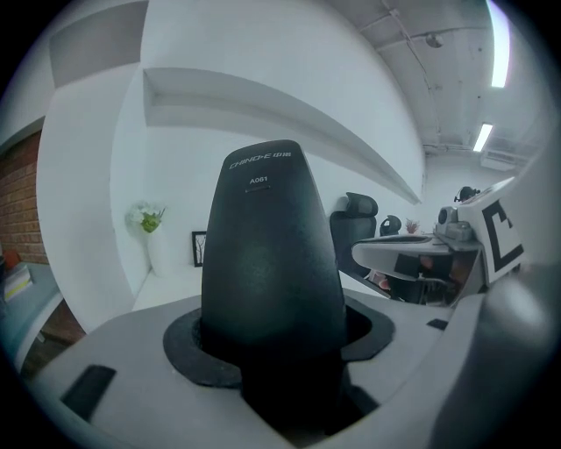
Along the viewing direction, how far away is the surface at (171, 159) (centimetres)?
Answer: 37.7 cm.
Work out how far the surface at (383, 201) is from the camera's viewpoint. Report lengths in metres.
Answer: Roughly 1.296 m from the viewpoint.
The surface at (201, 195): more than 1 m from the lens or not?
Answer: No
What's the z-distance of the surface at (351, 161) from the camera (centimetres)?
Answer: The camera is 86.7 cm from the surface at (351, 161).
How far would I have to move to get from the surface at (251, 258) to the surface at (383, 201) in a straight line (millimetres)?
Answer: It comes to 1731 mm.
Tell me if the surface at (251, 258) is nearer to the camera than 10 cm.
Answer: Yes
